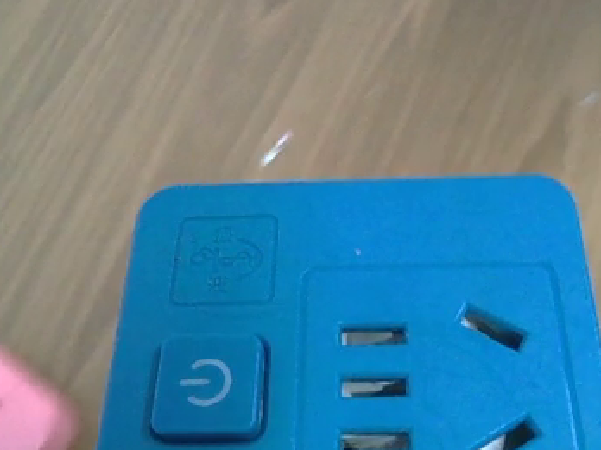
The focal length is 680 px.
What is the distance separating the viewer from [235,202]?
0.09m

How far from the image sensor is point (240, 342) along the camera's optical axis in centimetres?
7.9

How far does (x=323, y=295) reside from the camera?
8.3 centimetres

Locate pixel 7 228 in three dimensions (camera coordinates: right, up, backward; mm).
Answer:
(-133, -2, -320)

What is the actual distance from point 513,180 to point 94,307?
236mm

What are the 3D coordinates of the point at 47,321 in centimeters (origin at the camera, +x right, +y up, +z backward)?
(-10.6, -4.1, -29.4)

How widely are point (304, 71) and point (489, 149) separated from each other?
9.3 centimetres

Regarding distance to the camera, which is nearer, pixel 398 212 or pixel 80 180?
pixel 398 212

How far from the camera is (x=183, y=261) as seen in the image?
88 millimetres

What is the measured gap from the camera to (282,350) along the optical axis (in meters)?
0.08

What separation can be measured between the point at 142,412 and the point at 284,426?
16 mm

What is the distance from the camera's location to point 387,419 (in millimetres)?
74

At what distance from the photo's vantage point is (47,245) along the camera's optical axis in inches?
12.21

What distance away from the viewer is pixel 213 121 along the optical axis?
31.5 centimetres

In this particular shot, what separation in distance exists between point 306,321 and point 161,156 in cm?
24.5

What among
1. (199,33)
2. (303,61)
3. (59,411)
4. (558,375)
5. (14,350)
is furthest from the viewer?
(199,33)

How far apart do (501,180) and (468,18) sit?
0.775ft

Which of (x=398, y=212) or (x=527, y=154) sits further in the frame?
(x=527, y=154)

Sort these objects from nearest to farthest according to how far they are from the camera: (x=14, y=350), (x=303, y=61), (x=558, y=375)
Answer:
(x=558, y=375), (x=14, y=350), (x=303, y=61)

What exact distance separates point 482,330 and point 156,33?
301 millimetres

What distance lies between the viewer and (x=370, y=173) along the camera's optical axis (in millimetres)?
283

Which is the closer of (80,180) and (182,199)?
(182,199)

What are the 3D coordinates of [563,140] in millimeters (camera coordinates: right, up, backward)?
(106, 34, -266)
